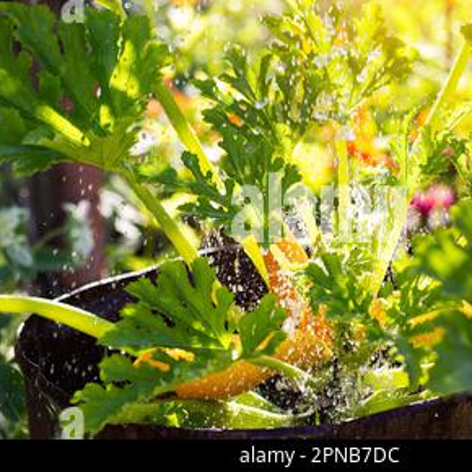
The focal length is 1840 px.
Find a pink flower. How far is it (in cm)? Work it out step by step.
Pixel: (433, 199)
Endpoints: (412, 205), (454, 194)
Size in the image = sqrt((454 - 412)**2 + (205 - 194)**2) = 43 px
Actual size ~ 7.4 cm
Depth = focal length * actual size / size in the image = 1840 * 7.4 / 43 = 316.7 cm
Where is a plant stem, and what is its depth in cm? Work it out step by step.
Pixel: (165, 220)
Endpoints: (127, 174), (194, 259)
Size in the image = sqrt((194 - 127)**2 + (259 - 174)**2) = 108 px
Actual size ~ 11.5 cm
Depth = focal length * actual size / size in the image = 1840 * 11.5 / 108 = 195.9 cm
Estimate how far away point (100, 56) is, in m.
1.89
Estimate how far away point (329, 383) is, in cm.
190.2
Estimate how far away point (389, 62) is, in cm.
202.0
